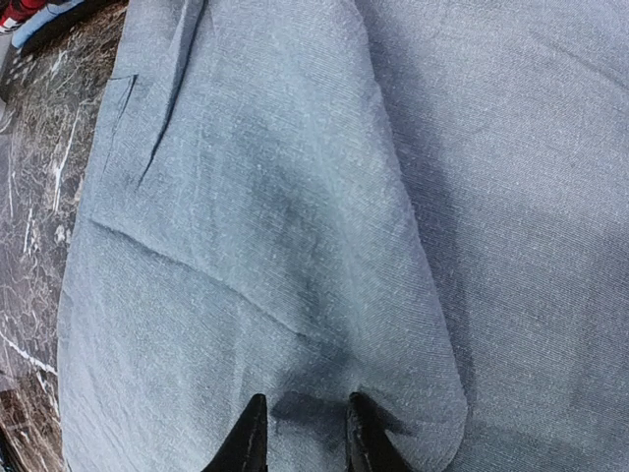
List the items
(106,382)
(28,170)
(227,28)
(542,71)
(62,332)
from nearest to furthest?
(542,71)
(227,28)
(106,382)
(62,332)
(28,170)

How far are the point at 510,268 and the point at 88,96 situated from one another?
235 mm

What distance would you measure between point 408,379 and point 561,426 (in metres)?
0.050

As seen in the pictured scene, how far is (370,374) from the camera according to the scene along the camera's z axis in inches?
3.36

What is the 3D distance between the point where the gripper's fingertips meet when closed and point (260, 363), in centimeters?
2.0

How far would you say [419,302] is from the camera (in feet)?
0.263

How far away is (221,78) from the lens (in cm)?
10.2

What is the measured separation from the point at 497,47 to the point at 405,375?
0.095m

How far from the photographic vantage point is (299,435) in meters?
0.091

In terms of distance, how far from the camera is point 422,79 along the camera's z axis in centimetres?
8.5

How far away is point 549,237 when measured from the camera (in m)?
0.072

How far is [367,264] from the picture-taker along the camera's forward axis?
0.276 ft

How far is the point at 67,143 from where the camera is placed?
0.588ft

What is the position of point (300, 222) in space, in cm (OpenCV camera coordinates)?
(-0.1, -0.4, 9.2)

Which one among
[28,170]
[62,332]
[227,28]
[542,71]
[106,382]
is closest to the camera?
[542,71]

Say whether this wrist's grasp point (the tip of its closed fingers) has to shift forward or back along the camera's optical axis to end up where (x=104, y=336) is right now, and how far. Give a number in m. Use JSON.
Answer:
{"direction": "forward", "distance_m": 0.037}

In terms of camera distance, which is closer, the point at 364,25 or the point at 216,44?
the point at 364,25

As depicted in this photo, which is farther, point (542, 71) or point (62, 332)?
point (62, 332)

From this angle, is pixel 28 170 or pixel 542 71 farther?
pixel 28 170

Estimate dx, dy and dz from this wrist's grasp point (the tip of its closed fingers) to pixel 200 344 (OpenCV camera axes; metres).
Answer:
(-0.035, -0.016, 0.012)

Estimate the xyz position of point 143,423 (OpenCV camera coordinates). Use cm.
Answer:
(-6.9, 8.0, 11.8)

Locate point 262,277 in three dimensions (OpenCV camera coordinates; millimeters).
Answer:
(-12, 12, 96)

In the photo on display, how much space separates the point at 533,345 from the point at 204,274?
0.100 m

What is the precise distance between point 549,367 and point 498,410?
0.060 ft

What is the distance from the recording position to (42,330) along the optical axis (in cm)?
18.8

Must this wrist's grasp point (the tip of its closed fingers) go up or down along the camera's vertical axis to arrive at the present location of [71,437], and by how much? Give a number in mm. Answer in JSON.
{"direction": "down", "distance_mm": 81}

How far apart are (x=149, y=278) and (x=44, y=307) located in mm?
150
